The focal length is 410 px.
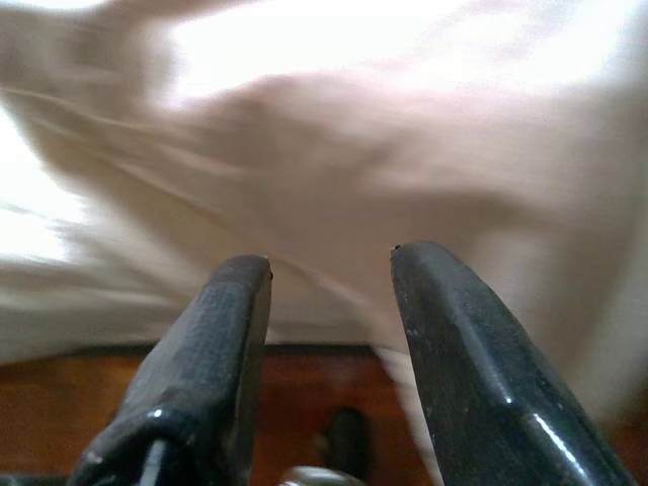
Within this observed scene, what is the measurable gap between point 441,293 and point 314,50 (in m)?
0.101

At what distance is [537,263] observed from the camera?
0.463 ft

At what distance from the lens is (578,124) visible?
116 mm

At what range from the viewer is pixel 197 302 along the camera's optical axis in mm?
68

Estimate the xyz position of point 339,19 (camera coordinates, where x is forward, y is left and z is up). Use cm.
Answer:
(13.4, -0.6, 7.3)

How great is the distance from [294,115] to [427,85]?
0.157ft

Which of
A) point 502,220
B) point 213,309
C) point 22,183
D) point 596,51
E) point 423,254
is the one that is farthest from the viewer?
point 22,183

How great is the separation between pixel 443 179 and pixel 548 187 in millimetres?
32

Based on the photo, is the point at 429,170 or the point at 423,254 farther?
the point at 429,170

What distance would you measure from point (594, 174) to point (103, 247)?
0.260 m

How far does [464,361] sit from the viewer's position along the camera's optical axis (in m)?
0.062

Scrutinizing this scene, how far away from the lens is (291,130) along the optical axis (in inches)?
5.89

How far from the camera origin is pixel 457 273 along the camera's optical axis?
7.7 cm

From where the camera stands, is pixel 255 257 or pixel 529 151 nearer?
pixel 255 257

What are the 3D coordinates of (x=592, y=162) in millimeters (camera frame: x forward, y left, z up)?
(118, -80, 23)

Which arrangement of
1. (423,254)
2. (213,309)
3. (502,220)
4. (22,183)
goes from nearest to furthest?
(213,309) → (423,254) → (502,220) → (22,183)

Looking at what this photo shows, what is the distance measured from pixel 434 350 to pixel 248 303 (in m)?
0.035

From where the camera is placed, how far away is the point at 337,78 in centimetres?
13.5

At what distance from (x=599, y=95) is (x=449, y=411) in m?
0.102

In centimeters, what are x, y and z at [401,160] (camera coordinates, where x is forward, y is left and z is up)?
(13.9, -2.7, 2.7)

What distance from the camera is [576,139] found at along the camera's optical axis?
4.61 inches

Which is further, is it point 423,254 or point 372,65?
point 372,65

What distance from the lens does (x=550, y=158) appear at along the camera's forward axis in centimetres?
12.1
